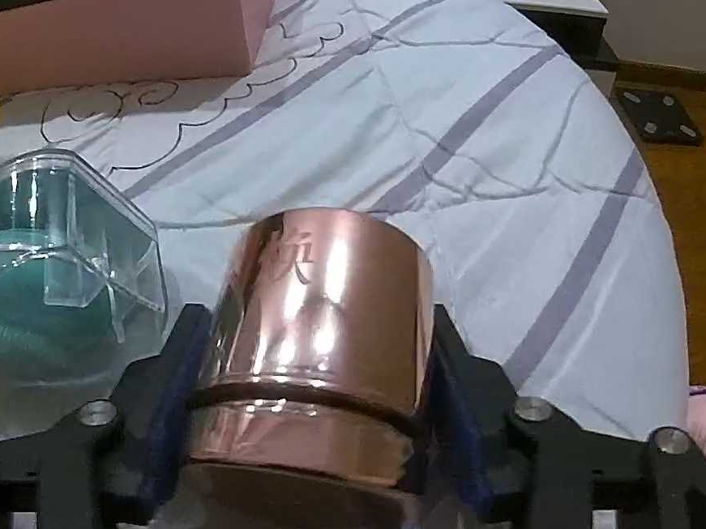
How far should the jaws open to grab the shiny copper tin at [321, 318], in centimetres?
3.9 centimetres
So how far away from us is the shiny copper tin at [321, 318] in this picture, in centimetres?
8.1 centimetres
